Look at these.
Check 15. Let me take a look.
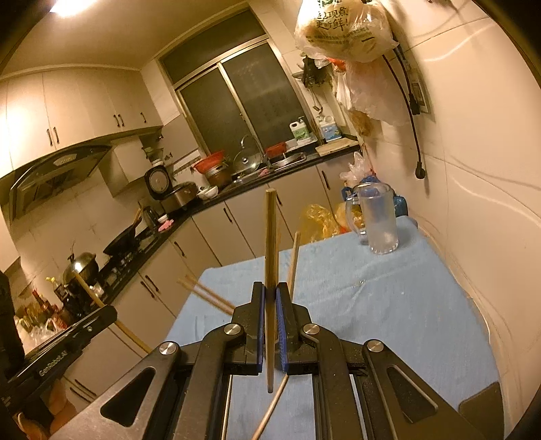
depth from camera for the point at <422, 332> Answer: 9.3 inches
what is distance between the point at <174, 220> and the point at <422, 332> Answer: 67.0 inches
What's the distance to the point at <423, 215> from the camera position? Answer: 24.0 inches
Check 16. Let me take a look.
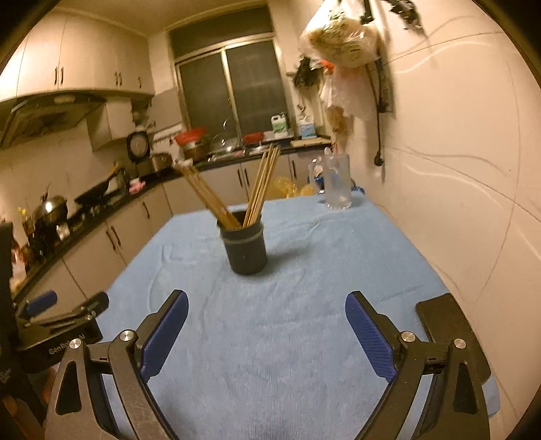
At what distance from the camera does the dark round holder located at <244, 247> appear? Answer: 13.9 inches
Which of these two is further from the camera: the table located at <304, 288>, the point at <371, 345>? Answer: The table located at <304, 288>
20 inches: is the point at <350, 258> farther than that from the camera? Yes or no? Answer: No
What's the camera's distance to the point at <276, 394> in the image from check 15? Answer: 10.2 inches
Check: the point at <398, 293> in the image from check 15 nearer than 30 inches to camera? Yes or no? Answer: Yes
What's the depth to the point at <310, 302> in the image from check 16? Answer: 11.8 inches
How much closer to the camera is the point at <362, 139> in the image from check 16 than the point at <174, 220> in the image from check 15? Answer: 30.3 inches
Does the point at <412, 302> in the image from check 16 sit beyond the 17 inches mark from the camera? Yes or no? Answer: No
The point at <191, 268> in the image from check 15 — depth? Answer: 59.3 inches
